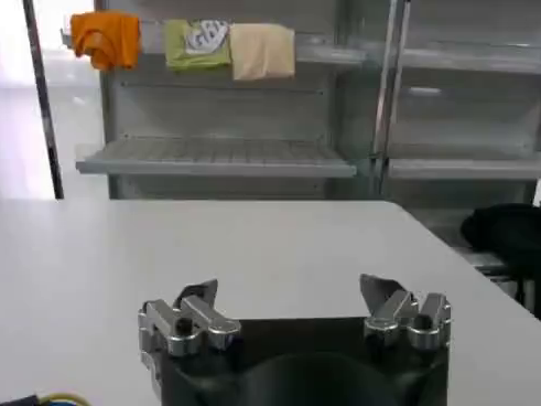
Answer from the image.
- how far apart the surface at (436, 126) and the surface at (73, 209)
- 1.49 m
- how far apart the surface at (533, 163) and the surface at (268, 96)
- 1.10 m
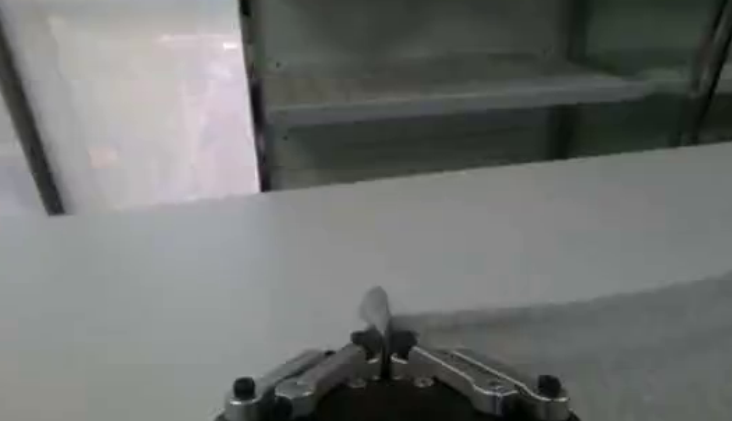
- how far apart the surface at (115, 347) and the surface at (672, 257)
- 0.37 m
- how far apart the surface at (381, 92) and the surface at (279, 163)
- 0.44 m
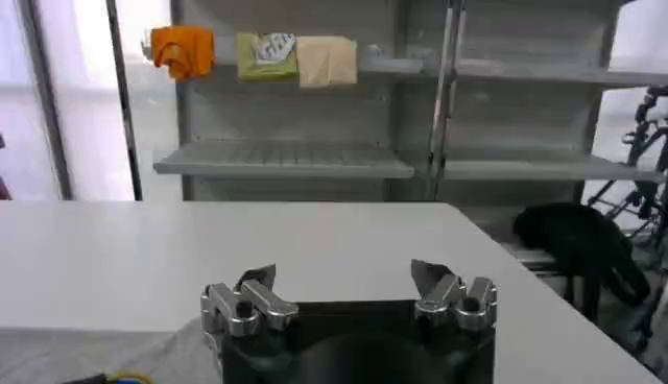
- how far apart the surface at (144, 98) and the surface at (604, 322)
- 2.22 m
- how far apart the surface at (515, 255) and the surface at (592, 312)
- 0.31 m
